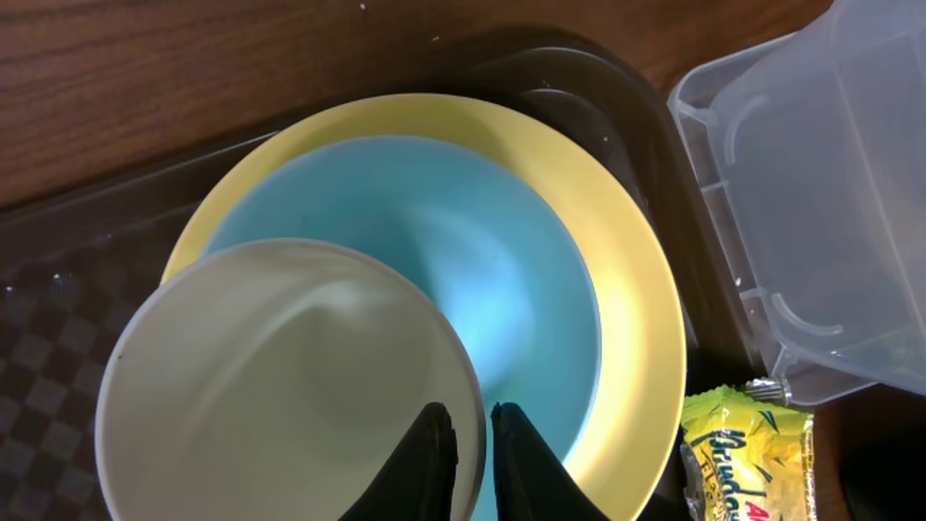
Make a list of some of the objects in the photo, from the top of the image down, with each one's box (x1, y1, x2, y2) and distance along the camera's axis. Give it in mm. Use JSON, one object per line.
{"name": "dark brown tray", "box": [0, 42, 752, 520], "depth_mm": 176}
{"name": "yellow plate", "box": [163, 94, 686, 520], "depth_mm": 170}
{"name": "light blue plate", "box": [205, 136, 600, 460], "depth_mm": 160}
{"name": "yellow snack packet", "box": [681, 386, 817, 521], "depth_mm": 168}

